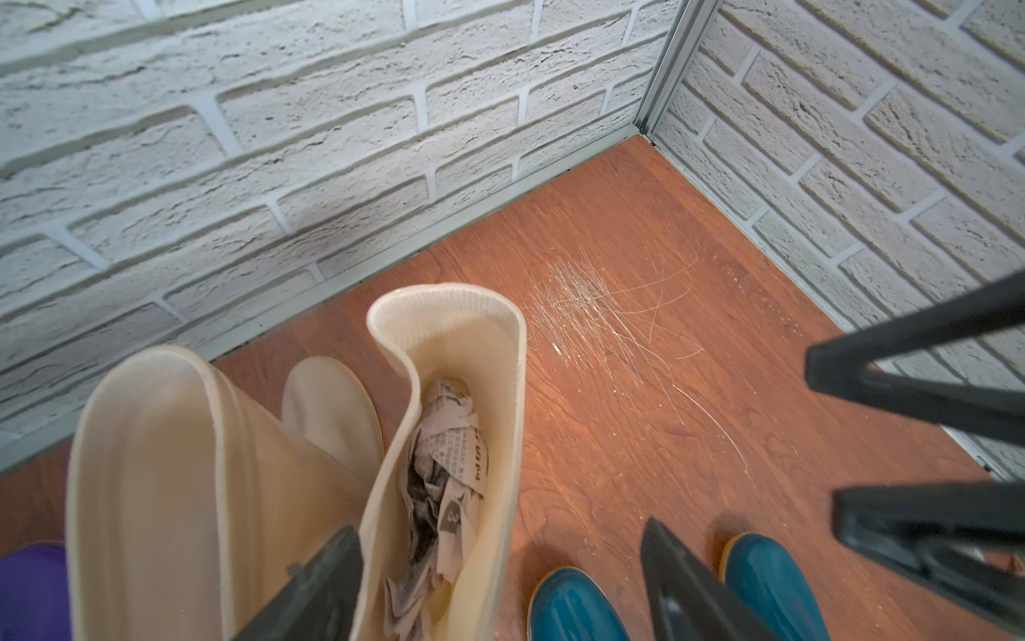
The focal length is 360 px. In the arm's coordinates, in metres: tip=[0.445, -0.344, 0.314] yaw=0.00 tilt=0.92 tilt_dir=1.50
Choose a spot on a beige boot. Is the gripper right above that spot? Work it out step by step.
Beige boot: pixel (155, 492)
Going straight down, the gripper lands at: (479, 520)
Offset right in the picture ≈ -0.126 m
Offset up in the picture ≈ 0.012 m
Picture right, in the arm's axes = (cos(yaw), sin(yaw)) = (cos(0.00), sin(0.00)) = (1.000, 0.000)
Picture up, in the arm's axes = (-sin(yaw), cos(yaw)) = (0.000, 1.000)
Move = offset right * picture right + offset up * picture up = -0.126 * (1.000, 0.000) + 0.012 * (0.000, 1.000) = (-0.126, 0.012) m
Goal = tip + move = (0.445, -0.344) + (-0.126, 0.012) = (0.319, -0.332) m
Distance to move = sqrt((-0.126)^2 + 0.012^2) = 0.127 m
Lined up (within 0.02 m)? 0.127 >= 0.02, so no
